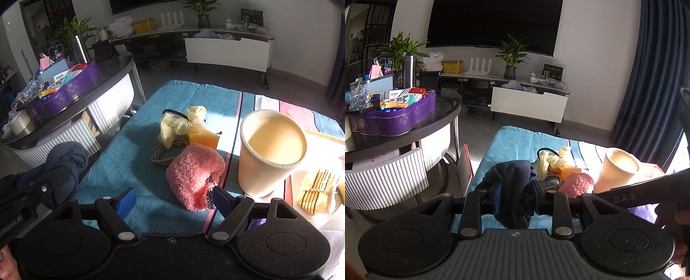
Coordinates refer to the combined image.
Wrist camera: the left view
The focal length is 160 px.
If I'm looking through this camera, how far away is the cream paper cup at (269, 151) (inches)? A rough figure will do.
7 inches

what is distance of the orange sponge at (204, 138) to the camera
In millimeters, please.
243 millimeters

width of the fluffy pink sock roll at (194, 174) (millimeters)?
74 millimeters

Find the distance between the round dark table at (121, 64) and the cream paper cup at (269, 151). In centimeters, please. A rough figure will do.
58 centimeters

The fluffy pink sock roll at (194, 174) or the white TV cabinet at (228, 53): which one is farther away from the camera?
the white TV cabinet

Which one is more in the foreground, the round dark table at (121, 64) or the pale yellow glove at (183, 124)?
the pale yellow glove

